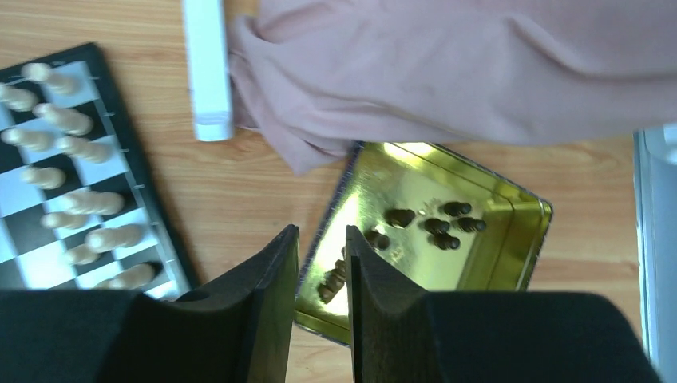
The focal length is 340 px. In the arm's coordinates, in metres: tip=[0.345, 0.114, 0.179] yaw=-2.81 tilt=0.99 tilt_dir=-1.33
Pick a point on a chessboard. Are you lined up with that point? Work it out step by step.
Chessboard: pixel (90, 237)
Going straight down, the gripper lands at: (305, 232)
Gap right in the picture ≈ -0.144 m
Gap up in the picture ≈ -0.002 m
Picture right, in the arm's axes = (cos(yaw), sin(yaw)) = (cos(-2.81), sin(-2.81)) = (-0.946, -0.326)
Picture up, in the arm's axes = (-sin(yaw), cos(yaw)) = (0.326, -0.946)
Move = gap right × picture right + gap up × picture up = -0.144 × (-0.946, -0.326) + (-0.002) × (0.326, -0.946) = (0.136, 0.049) m
Goal = tip + move = (0.345, 0.114) + (0.136, 0.049) = (0.481, 0.163) m
Length of the move = √(0.136² + 0.049²) = 0.145 m
Lined up (within 0.02 m)? 0.145 ≥ 0.02, so no
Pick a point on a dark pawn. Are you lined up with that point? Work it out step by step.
Dark pawn: pixel (398, 217)
Going straight down, the gripper lands at: (305, 232)
Gap right in the picture ≈ 0.080 m
Gap up in the picture ≈ 0.013 m
Picture right, in the arm's axes = (cos(yaw), sin(yaw)) = (cos(-2.81), sin(-2.81)) = (-0.946, -0.326)
Picture up, in the arm's axes = (-sin(yaw), cos(yaw)) = (0.326, -0.946)
Move = gap right × picture right + gap up × picture up = 0.080 × (-0.946, -0.326) + 0.013 × (0.326, -0.946) = (-0.071, -0.038) m
Goal = tip + move = (0.345, 0.114) + (-0.071, -0.038) = (0.274, 0.076) m
Length of the move = √((-0.071)² + (-0.038)²) = 0.081 m
Lined up (within 0.02 m)? 0.081 ≥ 0.02, so no
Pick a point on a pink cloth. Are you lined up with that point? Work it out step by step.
Pink cloth: pixel (520, 72)
Going straight down, the gripper lands at: (305, 232)
Gap right in the picture ≈ 0.105 m
Gap up in the picture ≈ 0.083 m
Picture right, in the arm's axes = (cos(yaw), sin(yaw)) = (cos(-2.81), sin(-2.81)) = (-0.946, -0.326)
Picture up, in the arm's axes = (-sin(yaw), cos(yaw)) = (0.326, -0.946)
Move = gap right × picture right + gap up × picture up = 0.105 × (-0.946, -0.326) + 0.083 × (0.326, -0.946) = (-0.072, -0.113) m
Goal = tip + move = (0.345, 0.114) + (-0.072, -0.113) = (0.273, 0.001) m
Length of the move = √((-0.072)² + (-0.113)²) = 0.134 m
Lined up (within 0.02 m)? 0.134 ≥ 0.02, so no
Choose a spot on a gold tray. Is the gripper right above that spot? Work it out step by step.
Gold tray: pixel (402, 175)
Going straight down, the gripper lands at: (305, 232)
Gap right in the picture ≈ 0.089 m
Gap up in the picture ≈ 0.052 m
Picture right, in the arm's axes = (cos(yaw), sin(yaw)) = (cos(-2.81), sin(-2.81)) = (-0.946, -0.326)
Picture up, in the arm's axes = (-sin(yaw), cos(yaw)) = (0.326, -0.946)
Move = gap right × picture right + gap up × picture up = 0.089 × (-0.946, -0.326) + 0.052 × (0.326, -0.946) = (-0.067, -0.078) m
Goal = tip + move = (0.345, 0.114) + (-0.067, -0.078) = (0.278, 0.036) m
Length of the move = √((-0.067)² + (-0.078)²) = 0.103 m
Lined up (within 0.02 m)? 0.103 ≥ 0.02, so no
